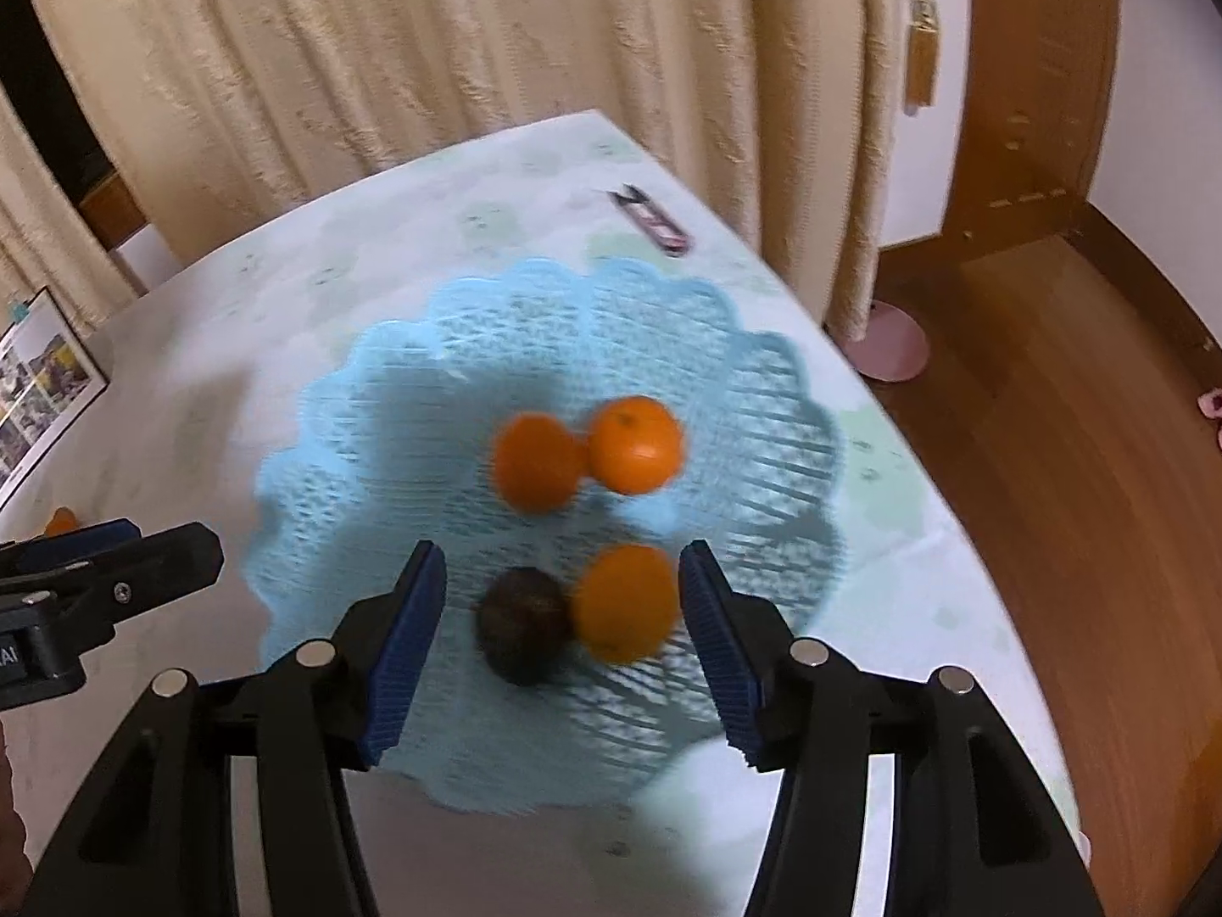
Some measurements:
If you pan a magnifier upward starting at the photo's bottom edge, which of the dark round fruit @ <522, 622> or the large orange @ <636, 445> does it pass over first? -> the dark round fruit
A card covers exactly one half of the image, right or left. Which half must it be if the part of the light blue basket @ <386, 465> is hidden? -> left
